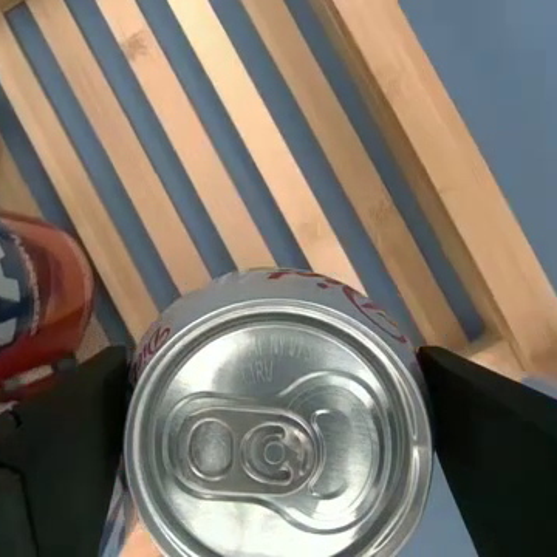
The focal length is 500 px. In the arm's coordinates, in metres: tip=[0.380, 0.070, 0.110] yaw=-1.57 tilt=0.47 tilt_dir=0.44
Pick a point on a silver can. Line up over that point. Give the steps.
Silver can: pixel (277, 438)
Where the gripper would land: (275, 370)
Gap right in the picture ≈ 0.003 m
Gap up in the picture ≈ -0.010 m
Picture right, in the arm's axes = (cos(yaw), sin(yaw)) = (cos(-1.57), sin(-1.57)) = (0.001, -1.000)
Picture up, in the arm's axes = (-sin(yaw), cos(yaw)) = (1.000, 0.001)
Move = gap right · picture right + gap up · picture up = 0.003 · (0.001, -1.000) + (-0.010) · (1.000, 0.001) = (-0.010, -0.003) m
Target = tip + move = (0.380, 0.070) + (-0.010, -0.003) = (0.370, 0.067) m
Distance to move = √((-0.010)² + (-0.003)²) = 0.010 m
Already lined up (within 0.02 m)? 0.010 < 0.02, so yes
